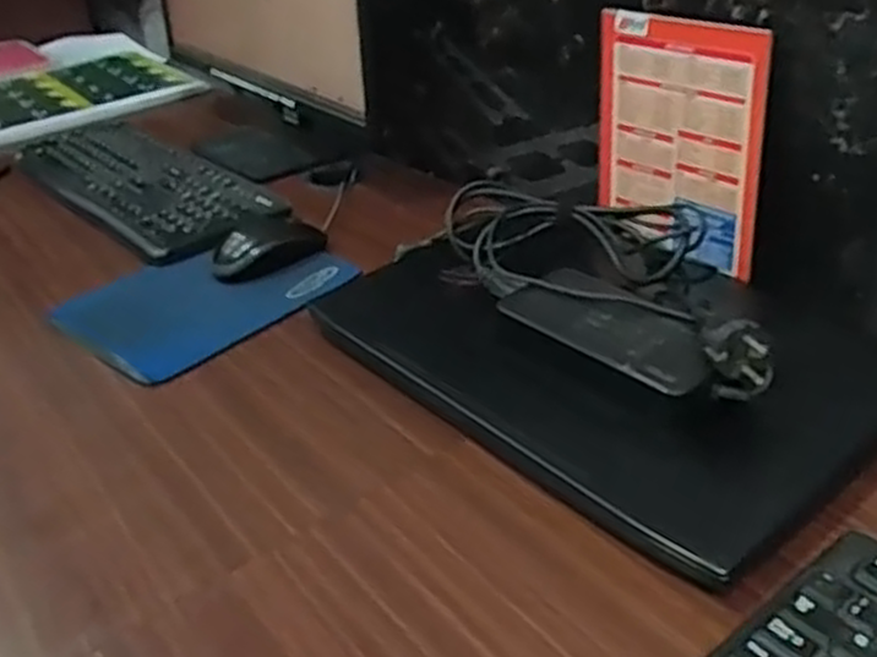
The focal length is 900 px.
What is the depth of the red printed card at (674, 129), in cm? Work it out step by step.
Edges: (733, 25), (735, 278)
Real span ≈ 20.0 cm
Span in pixels = √((735 − 733)² + (278 − 25)²) = 253 px
Distance from the camera = focal length × real span / span in pixels = 900 × 20.0 / 253 = 71.1 cm
